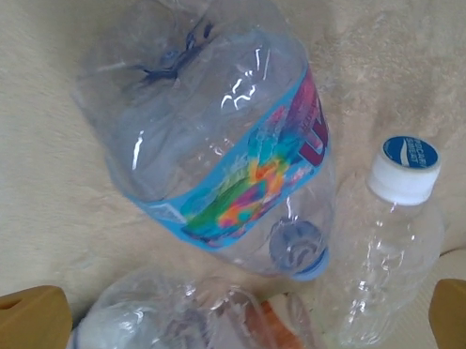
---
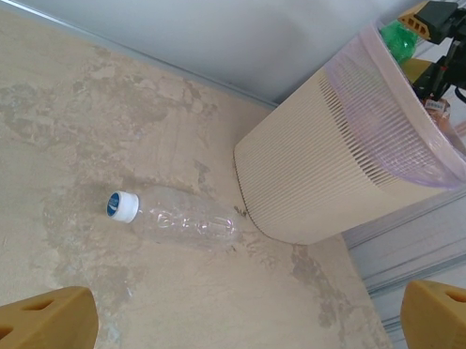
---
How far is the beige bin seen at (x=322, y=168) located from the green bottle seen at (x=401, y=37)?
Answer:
22.6 centimeters
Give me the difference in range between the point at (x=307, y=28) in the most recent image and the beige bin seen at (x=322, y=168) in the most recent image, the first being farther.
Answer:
30.4 centimeters
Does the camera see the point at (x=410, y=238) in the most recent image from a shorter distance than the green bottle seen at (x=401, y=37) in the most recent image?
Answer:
No
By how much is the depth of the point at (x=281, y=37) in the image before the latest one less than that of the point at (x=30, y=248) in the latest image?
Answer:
23.3 centimeters
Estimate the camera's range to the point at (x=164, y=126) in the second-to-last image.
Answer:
9.0 centimeters
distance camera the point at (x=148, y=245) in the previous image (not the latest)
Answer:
18.9 centimeters
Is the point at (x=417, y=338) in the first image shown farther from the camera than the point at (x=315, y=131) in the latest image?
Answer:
No
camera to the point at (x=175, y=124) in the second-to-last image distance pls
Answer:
9.1 centimeters
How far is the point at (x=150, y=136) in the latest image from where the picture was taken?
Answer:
52.1 centimeters
